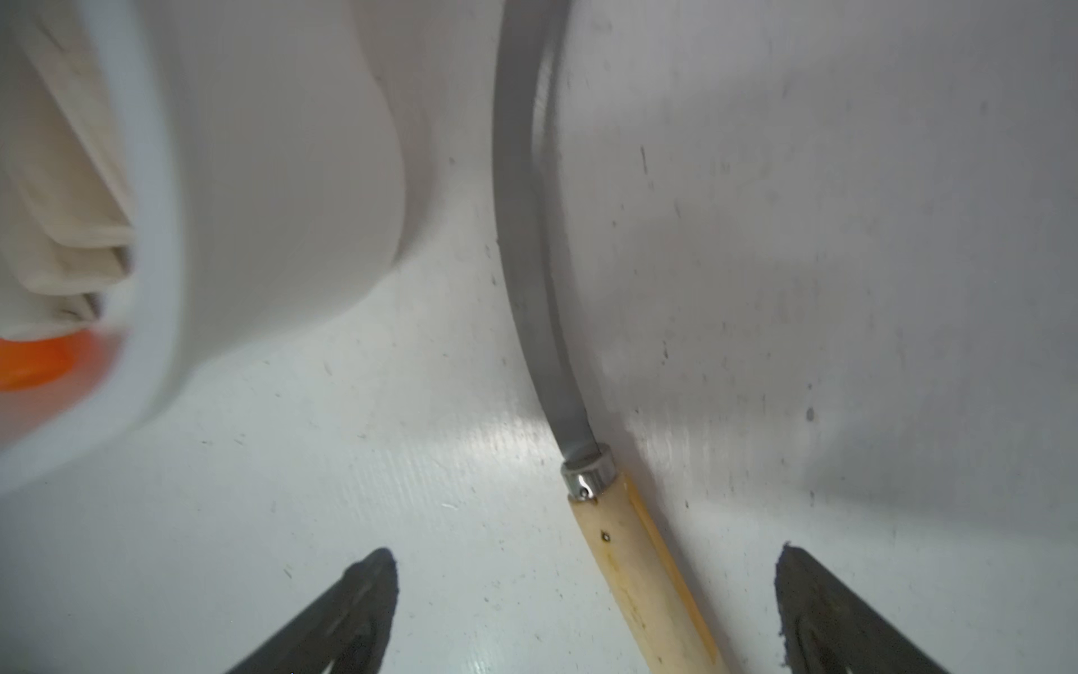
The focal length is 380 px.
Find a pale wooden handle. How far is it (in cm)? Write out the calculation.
Pixel: (653, 597)
Edge pixels: (616, 602), (678, 571)
Span in the image = sqrt((678 - 616)^2 + (602 - 571)^2) = 69 px
Real span: about 2.0 cm
Distance from the camera = focal length * real span / span in the image = 380 * 2.0 / 69 = 11.0 cm
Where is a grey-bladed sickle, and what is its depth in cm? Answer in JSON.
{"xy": [533, 305], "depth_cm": 11.2}
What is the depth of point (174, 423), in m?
0.168
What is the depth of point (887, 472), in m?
0.102
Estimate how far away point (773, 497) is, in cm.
11.2
